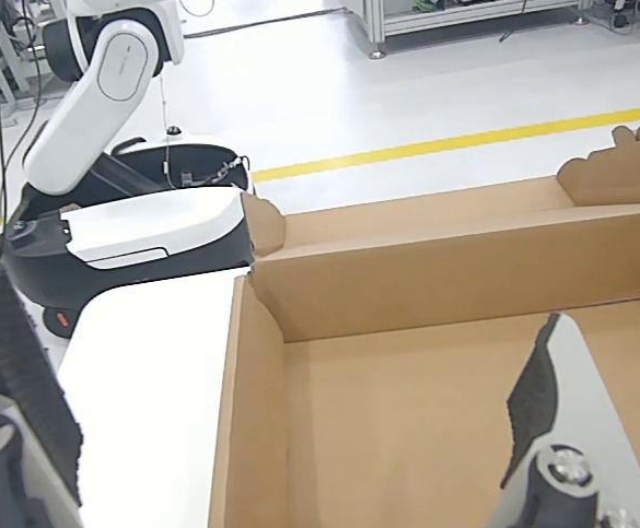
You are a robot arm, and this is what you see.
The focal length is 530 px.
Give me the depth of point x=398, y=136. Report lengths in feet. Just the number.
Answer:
7.4
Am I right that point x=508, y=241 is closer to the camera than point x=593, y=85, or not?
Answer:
Yes
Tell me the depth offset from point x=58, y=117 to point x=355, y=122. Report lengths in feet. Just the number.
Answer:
3.8
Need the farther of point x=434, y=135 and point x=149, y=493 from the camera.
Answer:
point x=434, y=135
